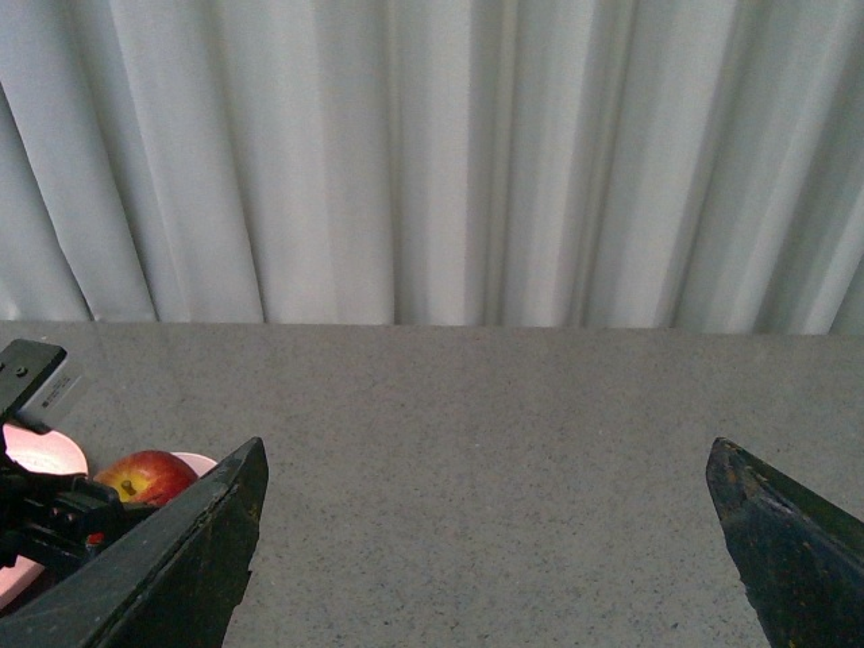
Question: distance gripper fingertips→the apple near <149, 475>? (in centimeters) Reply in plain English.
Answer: Distance from the claw tips to the apple near <149, 475> is estimated at 30cm.

